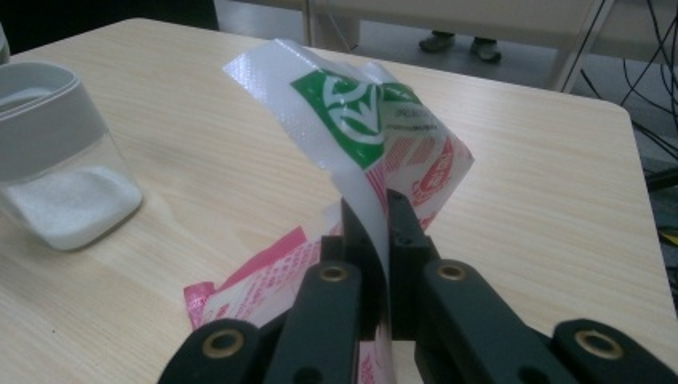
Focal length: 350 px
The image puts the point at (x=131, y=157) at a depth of 33 centimetres.
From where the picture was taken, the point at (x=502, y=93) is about 41 centimetres away.
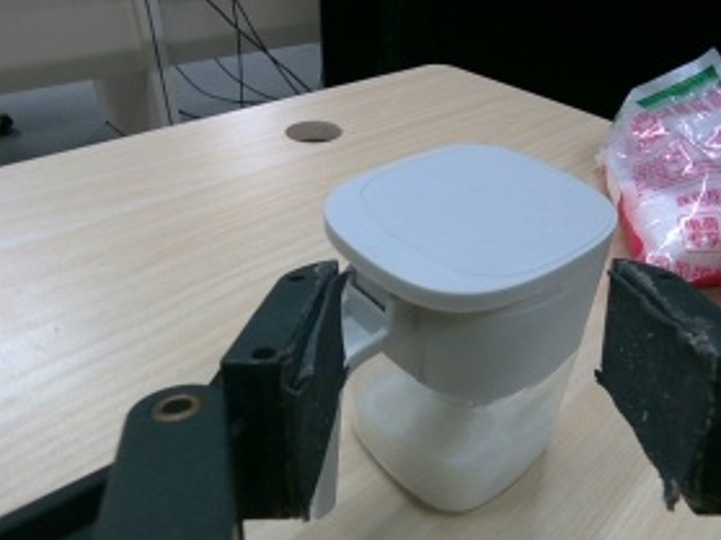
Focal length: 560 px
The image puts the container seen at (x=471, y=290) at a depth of 14 centimetres.
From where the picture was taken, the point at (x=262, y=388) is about 8 centimetres away.
